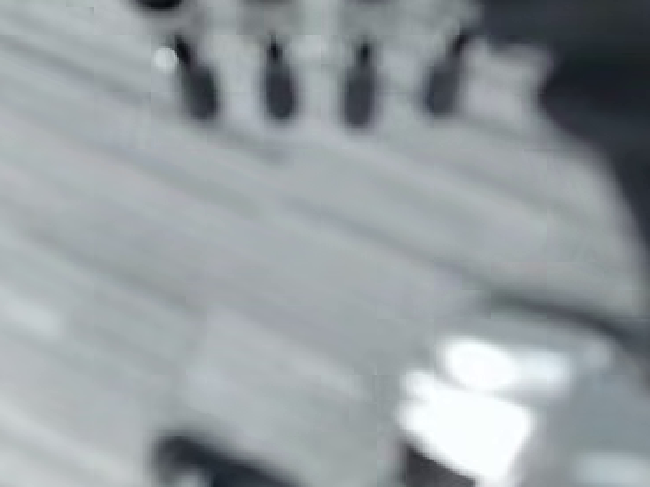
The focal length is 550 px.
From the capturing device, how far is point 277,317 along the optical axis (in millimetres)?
629

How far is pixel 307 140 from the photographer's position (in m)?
0.574

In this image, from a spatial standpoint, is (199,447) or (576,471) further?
(199,447)

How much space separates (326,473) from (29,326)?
39.9 cm

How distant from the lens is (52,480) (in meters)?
0.698

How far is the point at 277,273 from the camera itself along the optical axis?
611 millimetres

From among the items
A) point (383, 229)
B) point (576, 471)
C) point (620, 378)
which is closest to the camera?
point (576, 471)

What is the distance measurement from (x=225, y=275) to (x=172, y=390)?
0.520 ft

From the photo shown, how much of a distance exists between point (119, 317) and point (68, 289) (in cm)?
6.9

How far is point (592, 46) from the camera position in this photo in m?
0.095

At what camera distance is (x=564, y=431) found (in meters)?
0.285

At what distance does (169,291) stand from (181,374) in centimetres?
10.1

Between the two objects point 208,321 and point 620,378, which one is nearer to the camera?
point 620,378

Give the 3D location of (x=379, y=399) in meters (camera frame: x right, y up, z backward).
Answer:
(0.063, -0.178, -0.623)

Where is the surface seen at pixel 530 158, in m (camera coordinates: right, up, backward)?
(0.200, 0.082, -0.542)

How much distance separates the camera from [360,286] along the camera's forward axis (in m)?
0.606

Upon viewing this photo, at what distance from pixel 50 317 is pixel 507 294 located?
53.1cm

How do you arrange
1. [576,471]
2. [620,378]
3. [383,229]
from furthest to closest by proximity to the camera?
[383,229], [620,378], [576,471]

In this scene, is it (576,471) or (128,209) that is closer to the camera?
(576,471)

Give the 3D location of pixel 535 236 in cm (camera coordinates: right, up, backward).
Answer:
(21.6, 0.7, -56.6)

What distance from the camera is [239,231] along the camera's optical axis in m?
0.605

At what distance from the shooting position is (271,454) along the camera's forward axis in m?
0.652

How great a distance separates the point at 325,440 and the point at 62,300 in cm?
35.2
